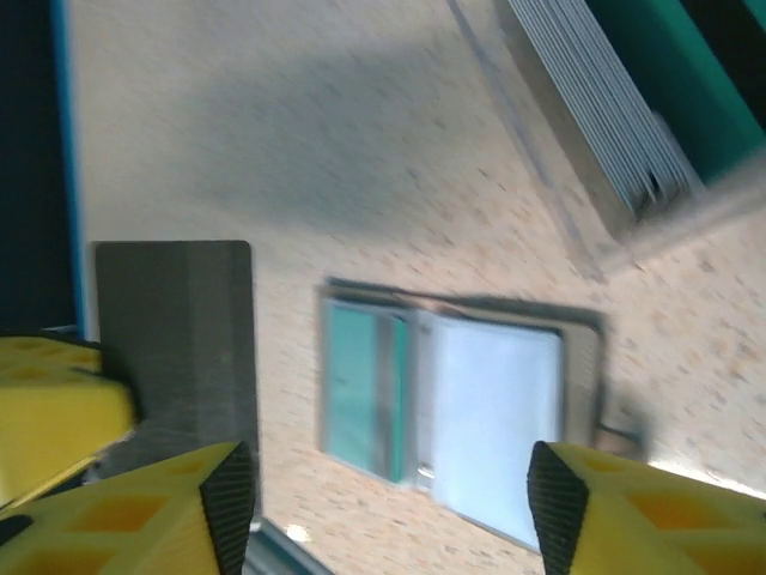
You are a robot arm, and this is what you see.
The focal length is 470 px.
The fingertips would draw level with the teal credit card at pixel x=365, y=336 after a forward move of 5.5 inches.
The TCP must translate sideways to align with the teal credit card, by 0.5 inches left.
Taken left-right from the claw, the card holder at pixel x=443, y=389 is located 1.0 inches right.
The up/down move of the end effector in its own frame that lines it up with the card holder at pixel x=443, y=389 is 2.6 inches down.
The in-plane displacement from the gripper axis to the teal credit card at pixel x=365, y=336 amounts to 0.5 inches left and 2.2 inches down.
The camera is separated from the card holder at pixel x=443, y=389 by 8.6 inches.
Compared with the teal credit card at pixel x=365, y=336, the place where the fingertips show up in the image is lower.
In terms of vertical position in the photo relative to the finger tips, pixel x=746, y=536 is further down.
